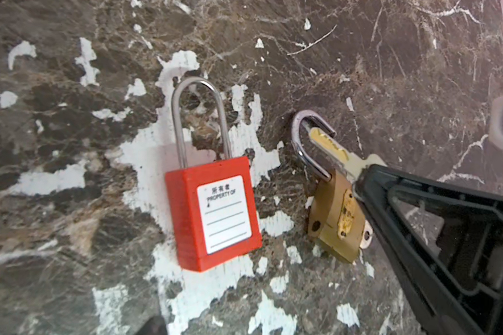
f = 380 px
Q: Is the red padlock at pixel (x=210, y=191) more than 1.7 cm wide, edge to edge?
[A] Yes
[B] No
A: A
Q: Can u tell how long the red padlock at pixel (x=210, y=191) is
[A] 4.2 cm
[B] 9.2 cm
[C] 19.9 cm
[D] 1.9 cm
A: B
